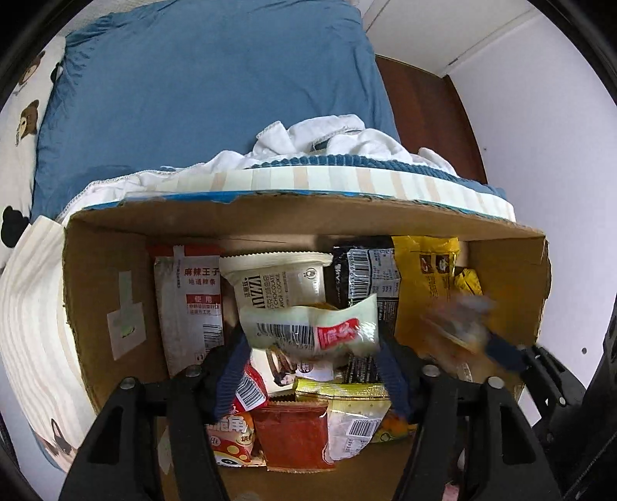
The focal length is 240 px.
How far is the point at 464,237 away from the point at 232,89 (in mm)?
633

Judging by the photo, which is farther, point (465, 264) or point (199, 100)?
point (199, 100)

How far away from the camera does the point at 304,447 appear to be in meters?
0.15

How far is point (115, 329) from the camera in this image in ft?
0.33

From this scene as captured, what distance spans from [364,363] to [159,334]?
16.8 centimetres

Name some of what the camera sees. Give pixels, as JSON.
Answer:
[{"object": "box", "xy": [93, 293]}]

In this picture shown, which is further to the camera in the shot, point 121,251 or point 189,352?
point 189,352

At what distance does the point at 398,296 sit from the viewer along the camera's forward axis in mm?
170

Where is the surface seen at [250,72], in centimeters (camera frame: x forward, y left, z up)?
(48.1, 17.0, 52.9)

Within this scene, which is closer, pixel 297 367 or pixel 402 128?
pixel 297 367

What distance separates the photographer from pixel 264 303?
154mm

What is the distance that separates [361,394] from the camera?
16.8cm

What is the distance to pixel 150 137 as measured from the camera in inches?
17.23

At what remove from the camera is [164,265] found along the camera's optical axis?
0.16 meters

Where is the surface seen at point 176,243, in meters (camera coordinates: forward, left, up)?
(0.157, 0.102, 0.015)

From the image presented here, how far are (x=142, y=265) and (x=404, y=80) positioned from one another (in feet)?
5.78

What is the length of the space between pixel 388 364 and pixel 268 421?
0.12m

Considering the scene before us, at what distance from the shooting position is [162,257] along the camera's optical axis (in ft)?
0.51
